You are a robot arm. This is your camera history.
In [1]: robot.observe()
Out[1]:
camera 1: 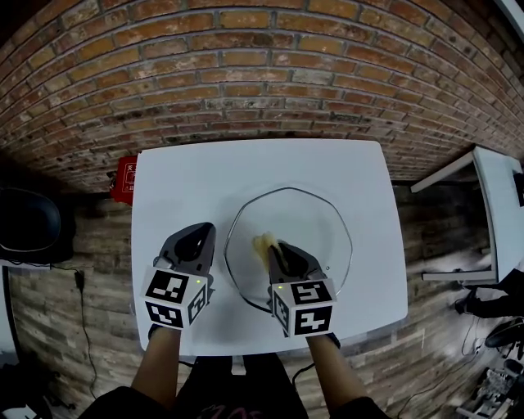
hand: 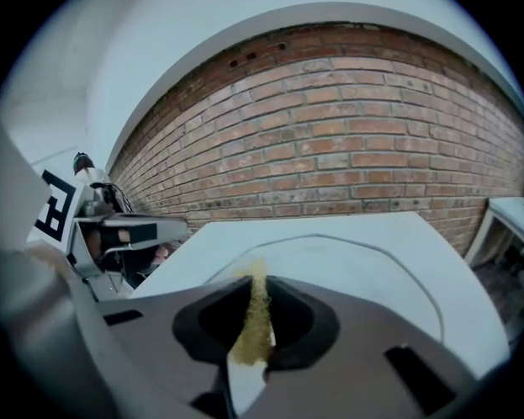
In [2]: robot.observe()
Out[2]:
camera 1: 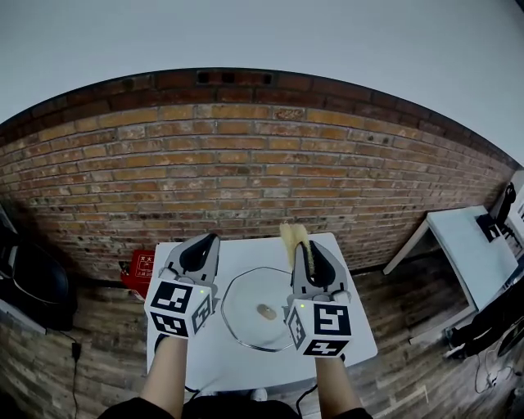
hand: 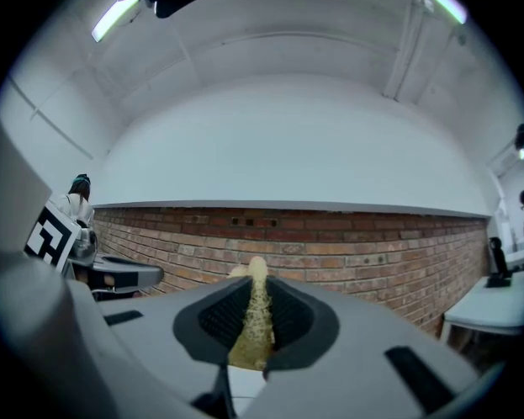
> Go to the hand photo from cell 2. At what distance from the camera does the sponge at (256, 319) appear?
89 millimeters
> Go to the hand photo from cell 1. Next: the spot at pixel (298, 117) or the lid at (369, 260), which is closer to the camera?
The lid at (369, 260)
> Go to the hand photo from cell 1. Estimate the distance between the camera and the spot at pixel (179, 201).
727 millimeters
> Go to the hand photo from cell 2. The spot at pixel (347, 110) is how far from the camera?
670 millimeters
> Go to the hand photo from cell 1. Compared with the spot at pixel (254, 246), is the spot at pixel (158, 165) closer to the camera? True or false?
False
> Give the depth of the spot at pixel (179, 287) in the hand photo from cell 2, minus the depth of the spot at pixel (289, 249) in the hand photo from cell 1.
228 millimeters
